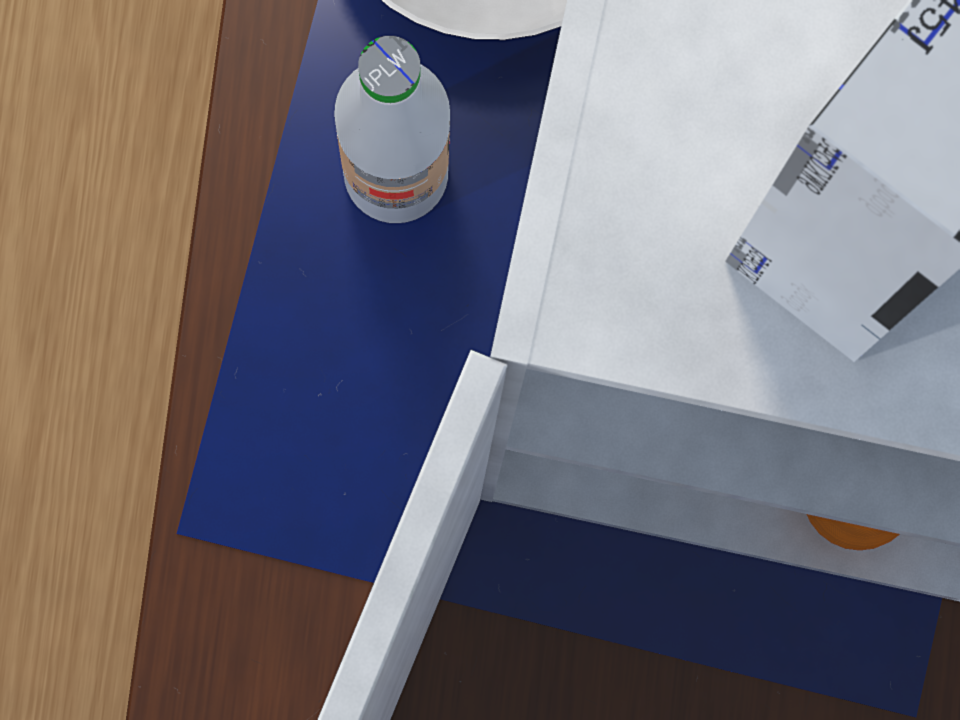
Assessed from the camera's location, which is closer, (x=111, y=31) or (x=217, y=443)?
(x=217, y=443)

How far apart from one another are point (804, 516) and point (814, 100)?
1.747 feet

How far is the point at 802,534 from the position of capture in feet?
4.609

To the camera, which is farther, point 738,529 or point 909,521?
point 738,529

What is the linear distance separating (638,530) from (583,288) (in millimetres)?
524

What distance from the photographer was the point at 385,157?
1.294 metres

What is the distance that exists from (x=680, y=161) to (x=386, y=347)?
0.543 m

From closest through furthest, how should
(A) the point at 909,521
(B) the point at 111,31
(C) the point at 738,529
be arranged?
1. (A) the point at 909,521
2. (C) the point at 738,529
3. (B) the point at 111,31

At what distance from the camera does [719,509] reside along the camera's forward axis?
1.406 meters

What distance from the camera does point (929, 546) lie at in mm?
1405

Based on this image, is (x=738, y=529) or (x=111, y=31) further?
(x=111, y=31)

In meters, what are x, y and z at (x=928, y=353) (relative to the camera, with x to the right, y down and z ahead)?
(0.160, -0.002, 0.896)

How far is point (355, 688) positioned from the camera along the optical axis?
87.5 cm

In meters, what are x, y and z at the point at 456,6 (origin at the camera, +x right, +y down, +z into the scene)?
(-0.013, -0.202, 1.441)

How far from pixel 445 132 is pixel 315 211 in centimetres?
15.8

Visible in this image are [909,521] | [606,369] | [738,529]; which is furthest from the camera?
[738,529]

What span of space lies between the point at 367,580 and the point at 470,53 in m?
0.309

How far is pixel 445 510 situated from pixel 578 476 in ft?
1.728

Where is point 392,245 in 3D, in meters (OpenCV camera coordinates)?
(-0.050, -0.065, 1.438)

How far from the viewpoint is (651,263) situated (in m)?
0.899

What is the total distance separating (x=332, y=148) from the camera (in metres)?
1.446

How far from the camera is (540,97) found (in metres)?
1.453

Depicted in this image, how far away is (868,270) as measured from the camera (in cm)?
78.2
